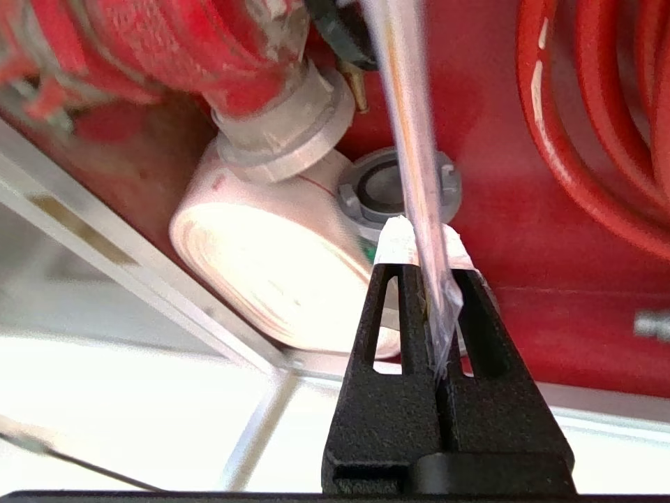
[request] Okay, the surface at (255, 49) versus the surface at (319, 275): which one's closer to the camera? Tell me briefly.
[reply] The surface at (255, 49) is in front.
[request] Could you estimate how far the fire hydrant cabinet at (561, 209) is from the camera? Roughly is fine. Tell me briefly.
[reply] Estimated at 423 mm.
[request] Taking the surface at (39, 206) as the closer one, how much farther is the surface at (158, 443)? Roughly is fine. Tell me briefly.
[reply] 361 mm.
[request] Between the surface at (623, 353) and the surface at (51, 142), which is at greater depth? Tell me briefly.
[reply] The surface at (623, 353), I'd say.
